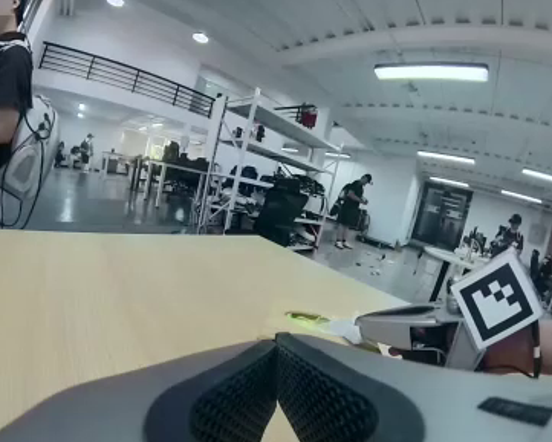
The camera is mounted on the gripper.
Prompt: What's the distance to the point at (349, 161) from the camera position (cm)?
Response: 561.8 centimetres.

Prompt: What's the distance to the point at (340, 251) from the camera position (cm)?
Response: 438.9 centimetres.

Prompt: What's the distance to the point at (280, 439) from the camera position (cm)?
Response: 19.6 centimetres.

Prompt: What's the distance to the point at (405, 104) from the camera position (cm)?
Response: 326.6 centimetres.

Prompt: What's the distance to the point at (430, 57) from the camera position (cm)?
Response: 193.6 centimetres.

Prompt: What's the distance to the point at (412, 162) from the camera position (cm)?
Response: 493.3 centimetres.

